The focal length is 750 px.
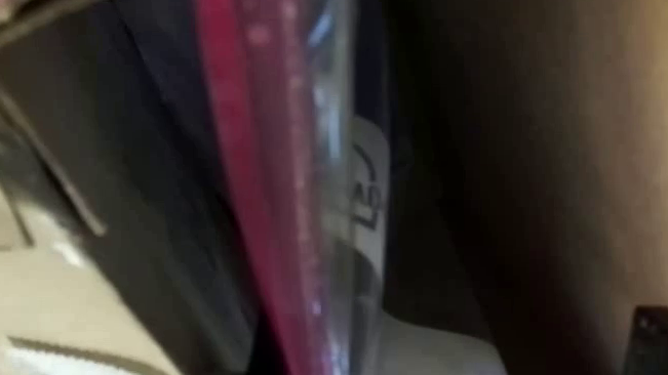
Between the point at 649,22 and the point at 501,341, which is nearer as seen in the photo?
the point at 649,22

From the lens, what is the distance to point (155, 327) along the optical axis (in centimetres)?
12.4

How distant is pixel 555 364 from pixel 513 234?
5.1 cm

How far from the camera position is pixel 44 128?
4.04 inches

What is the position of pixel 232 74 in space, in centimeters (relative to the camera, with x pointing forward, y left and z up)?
(9.5, 1.3, 1.4)

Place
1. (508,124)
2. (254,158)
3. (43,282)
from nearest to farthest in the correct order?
(254,158) → (43,282) → (508,124)

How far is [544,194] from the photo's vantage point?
0.763 feet

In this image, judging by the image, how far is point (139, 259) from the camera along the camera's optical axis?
0.12m

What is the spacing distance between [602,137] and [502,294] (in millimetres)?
107

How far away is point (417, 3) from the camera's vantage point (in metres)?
0.27

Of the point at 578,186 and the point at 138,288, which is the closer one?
the point at 138,288

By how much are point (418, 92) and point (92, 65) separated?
214 mm

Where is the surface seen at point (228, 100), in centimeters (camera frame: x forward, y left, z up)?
(9.7, 1.3, 1.1)

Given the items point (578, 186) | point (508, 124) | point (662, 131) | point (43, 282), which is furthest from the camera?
point (508, 124)

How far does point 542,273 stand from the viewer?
0.27m

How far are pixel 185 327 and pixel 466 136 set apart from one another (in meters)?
0.18

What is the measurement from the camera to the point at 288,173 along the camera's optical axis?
103 millimetres

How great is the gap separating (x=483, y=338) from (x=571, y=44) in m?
0.09

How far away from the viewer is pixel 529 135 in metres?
0.22

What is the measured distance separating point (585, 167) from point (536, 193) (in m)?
0.04

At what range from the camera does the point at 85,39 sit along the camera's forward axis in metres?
0.11

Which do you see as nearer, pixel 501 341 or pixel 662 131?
pixel 662 131

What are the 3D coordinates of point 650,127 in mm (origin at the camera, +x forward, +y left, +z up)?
(159, -65, 12)
